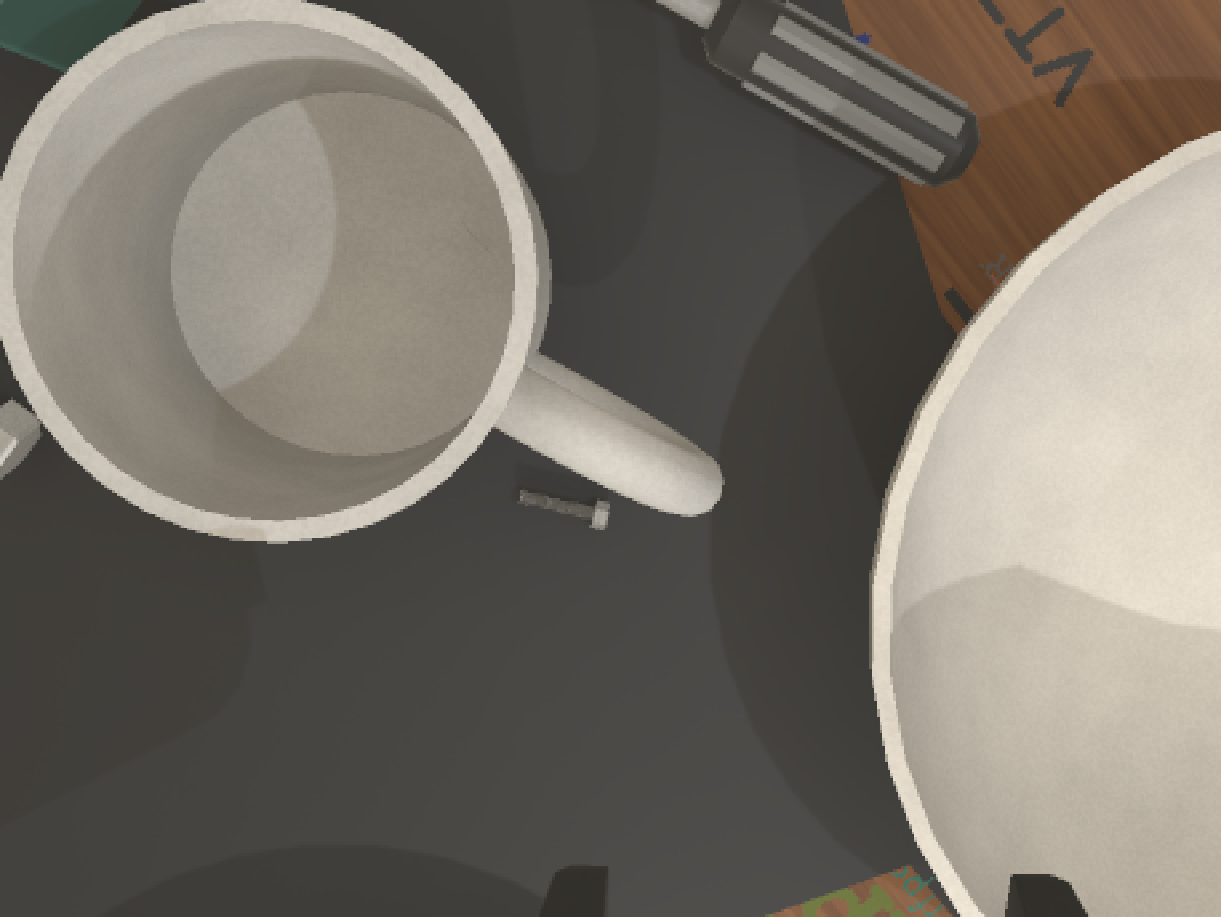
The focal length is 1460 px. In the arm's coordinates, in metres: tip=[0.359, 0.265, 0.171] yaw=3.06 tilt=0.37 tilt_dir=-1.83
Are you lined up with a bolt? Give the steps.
Bolt: pixel (571, 507)
Where the gripper would land: (678, 533)
Error right in the picture ≈ -0.020 m
Error up in the picture ≈ 0.005 m
Picture right, in the arm's axes = (cos(yaw), sin(yaw)) = (cos(3.06), sin(3.06)) = (-0.997, 0.082)
Picture up, in the arm's axes = (-sin(yaw), cos(yaw)) = (-0.082, -0.997)
Move = error right * picture right + error up * picture up = -0.020 * (-0.997, 0.082) + 0.005 * (-0.082, -0.997) = (0.020, -0.007) m
New position = tip + move = (0.359, 0.265) + (0.020, -0.007) = (0.379, 0.258) m
Distance to move = sqrt(0.020^2 + (-0.007)^2) = 0.021 m
Lined up (within 0.02 m)? 0.021 >= 0.02, so no
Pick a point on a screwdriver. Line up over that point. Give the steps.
Screwdriver: pixel (761, 41)
Where the gripper would land: (678, 533)
Error right in the picture ≈ 0.013 m
Error up in the picture ≈ 0.089 m
Picture right, in the arm's axes = (cos(yaw), sin(yaw)) = (cos(3.06), sin(3.06)) = (-0.997, 0.082)
Picture up, in the arm's axes = (-sin(yaw), cos(yaw)) = (-0.082, -0.997)
Move = error right * picture right + error up * picture up = 0.013 * (-0.997, 0.082) + 0.089 * (-0.082, -0.997) = (-0.020, -0.088) m
New position = tip + move = (0.359, 0.265) + (-0.020, -0.088) = (0.339, 0.177) m
Distance to move = sqrt((-0.020)^2 + (-0.088)^2) = 0.090 m
Lined up before moving (within 0.02 m)? 0.090 >= 0.02, so no
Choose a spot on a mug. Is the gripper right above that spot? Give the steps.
Mug: pixel (291, 281)
Where the gripper would land: (678, 533)
Error right in the picture ≈ -0.071 m
Error up in the picture ≈ 0.047 m
Picture right, in the arm's axes = (cos(yaw), sin(yaw)) = (cos(3.06), sin(3.06)) = (-0.997, 0.082)
Picture up, in the arm's axes = (-sin(yaw), cos(yaw)) = (-0.082, -0.997)
Move = error right * picture right + error up * picture up = -0.071 * (-0.997, 0.082) + 0.047 * (-0.082, -0.997) = (0.067, -0.053) m
New position = tip + move = (0.359, 0.265) + (0.067, -0.053) = (0.426, 0.212) m
Distance to move = sqrt(0.067^2 + (-0.053)^2) = 0.085 m
Lined up (within 0.02 m)? 0.085 >= 0.02, so no
